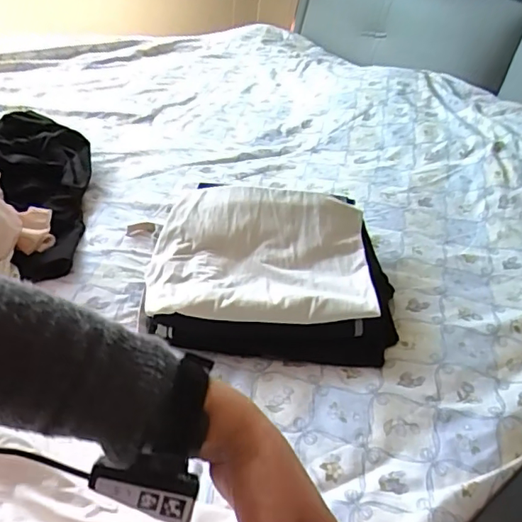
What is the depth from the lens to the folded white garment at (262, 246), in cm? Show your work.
Edges: (145, 277), (374, 287)
Physical size across the line of sight ~ 31.6 cm
Size in pixels = sqrt((374 - 145)**2 + (287 - 277)**2) = 229 px
Focal length ~ 530 px
Depth = focal length * physical size / size in pixels = 530 * 31.6 / 229 = 73.1 cm
